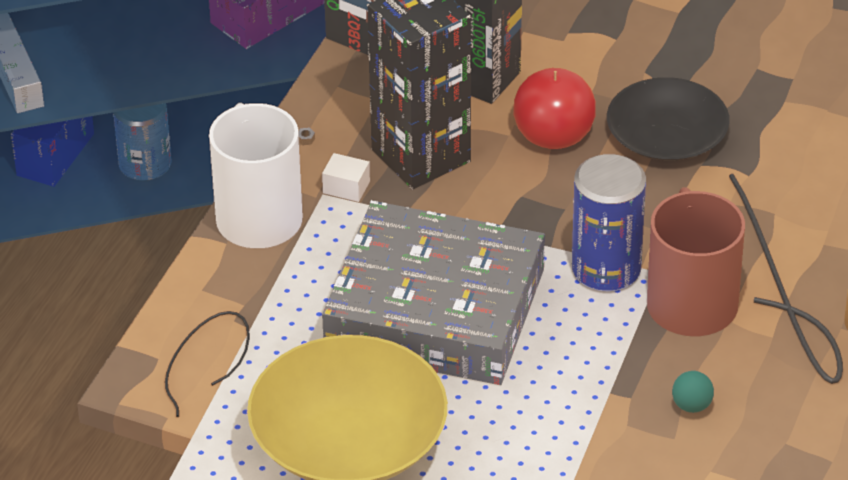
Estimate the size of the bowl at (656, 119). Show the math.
Real size ≈ 11.9 cm
Opposite edges: (607, 119), (728, 119)
Size in pixels = 728 − 607 = 121 px
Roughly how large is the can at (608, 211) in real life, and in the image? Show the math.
Real size ≈ 13.2 cm
Opposite edges: (606, 290), (611, 154)
Size in pixels = √((611 − 606)² + (290 − 154)²) = 136 px
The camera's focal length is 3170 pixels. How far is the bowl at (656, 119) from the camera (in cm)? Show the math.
Depth = focal length × real size ÷ size in pixels = 3170 × 11.9 ÷ 121 = 311.8 cm
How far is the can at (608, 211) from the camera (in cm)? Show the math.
Depth = focal length × real size ÷ size in pixels = 3170 × 13.2 ÷ 136 = 307.7 cm
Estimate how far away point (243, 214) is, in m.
3.005
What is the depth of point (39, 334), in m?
4.233
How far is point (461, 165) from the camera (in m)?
3.112
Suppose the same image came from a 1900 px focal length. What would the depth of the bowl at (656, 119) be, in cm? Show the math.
Depth = focal length × real size ÷ size in pixels = 1900 × 11.9 ÷ 121 = 186.9 cm
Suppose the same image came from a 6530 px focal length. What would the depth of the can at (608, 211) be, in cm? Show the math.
Depth = focal length × real size ÷ size in pixels = 6530 × 13.2 ÷ 136 = 633.8 cm
